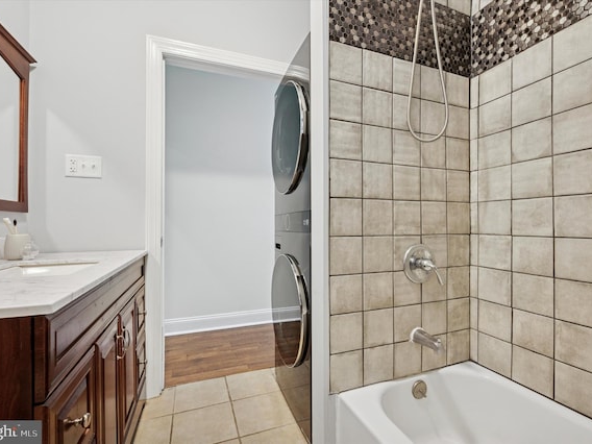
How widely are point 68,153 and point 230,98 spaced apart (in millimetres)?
1630

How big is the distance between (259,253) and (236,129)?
4.13ft

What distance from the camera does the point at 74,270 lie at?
1.22 meters

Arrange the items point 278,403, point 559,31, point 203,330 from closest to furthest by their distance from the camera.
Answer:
point 559,31 < point 278,403 < point 203,330

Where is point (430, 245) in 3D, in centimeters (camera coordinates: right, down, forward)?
(58, 10, 126)

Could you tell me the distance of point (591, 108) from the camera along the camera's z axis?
36.7 inches

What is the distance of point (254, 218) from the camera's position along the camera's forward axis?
3.02 meters

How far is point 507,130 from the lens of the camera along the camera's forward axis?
47.1 inches

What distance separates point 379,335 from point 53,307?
1.03 m

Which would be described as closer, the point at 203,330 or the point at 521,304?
the point at 521,304

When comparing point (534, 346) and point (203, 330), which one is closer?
point (534, 346)

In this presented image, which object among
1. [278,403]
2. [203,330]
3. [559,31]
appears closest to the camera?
[559,31]

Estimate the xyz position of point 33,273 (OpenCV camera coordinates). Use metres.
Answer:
(-0.96, 0.19, 1.11)

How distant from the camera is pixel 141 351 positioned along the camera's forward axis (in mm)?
1596

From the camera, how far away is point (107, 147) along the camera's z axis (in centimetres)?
172

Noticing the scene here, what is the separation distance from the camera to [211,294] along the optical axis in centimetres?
286

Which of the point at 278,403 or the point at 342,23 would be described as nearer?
the point at 342,23

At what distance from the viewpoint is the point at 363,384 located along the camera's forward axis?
1148mm

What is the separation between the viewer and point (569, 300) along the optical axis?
994mm

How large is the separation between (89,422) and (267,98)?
2.90 metres

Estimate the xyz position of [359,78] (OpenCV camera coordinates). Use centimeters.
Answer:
(25, -56, 114)

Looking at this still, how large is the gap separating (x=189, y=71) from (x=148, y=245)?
1.85 meters

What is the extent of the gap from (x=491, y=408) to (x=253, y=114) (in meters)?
2.87
